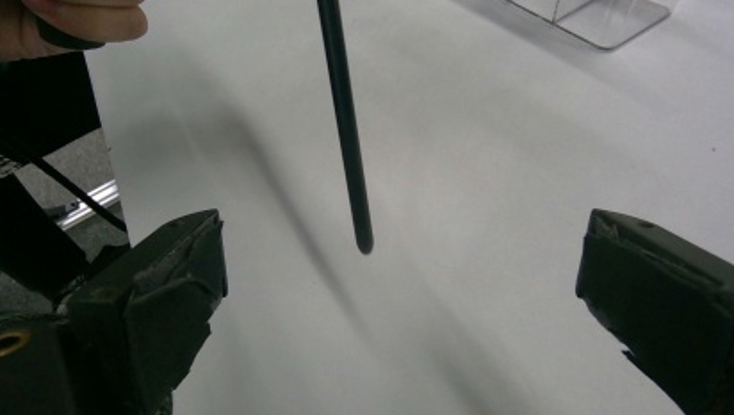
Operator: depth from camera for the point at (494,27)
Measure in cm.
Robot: 27 cm
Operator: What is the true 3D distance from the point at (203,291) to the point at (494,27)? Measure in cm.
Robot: 27 cm
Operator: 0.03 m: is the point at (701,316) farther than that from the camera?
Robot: yes
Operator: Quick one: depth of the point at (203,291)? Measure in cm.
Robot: 8 cm
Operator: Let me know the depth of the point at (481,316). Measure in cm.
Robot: 17 cm
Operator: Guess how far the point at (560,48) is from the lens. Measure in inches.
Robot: 10 in
